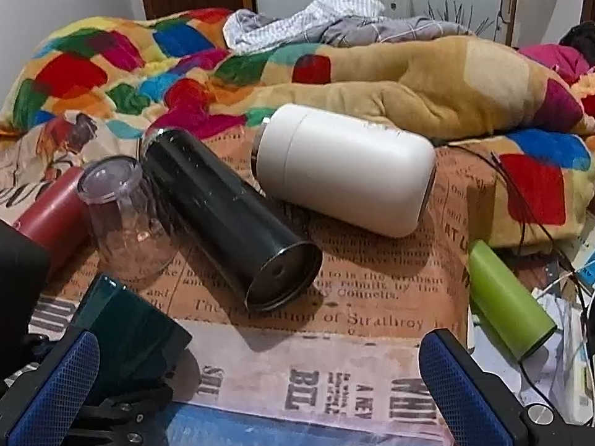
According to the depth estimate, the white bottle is 261 mm from the camera.
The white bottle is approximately 78 mm in width.
